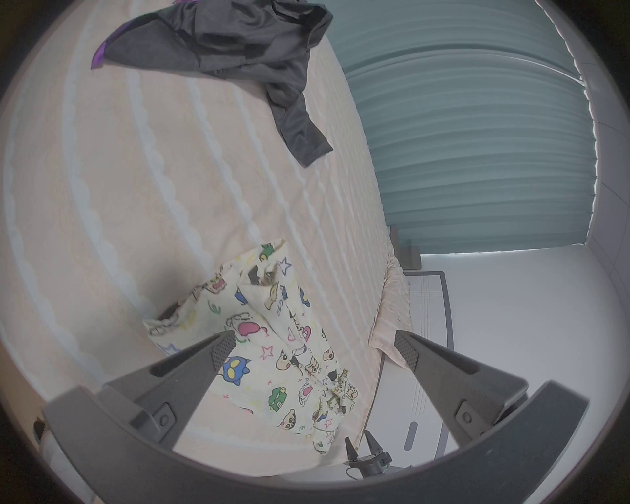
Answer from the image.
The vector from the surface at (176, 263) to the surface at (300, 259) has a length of 20.4 cm.
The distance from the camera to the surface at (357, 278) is 57.1 cm.
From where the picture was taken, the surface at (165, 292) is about 12.3 cm away.
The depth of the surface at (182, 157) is 13.8 cm.
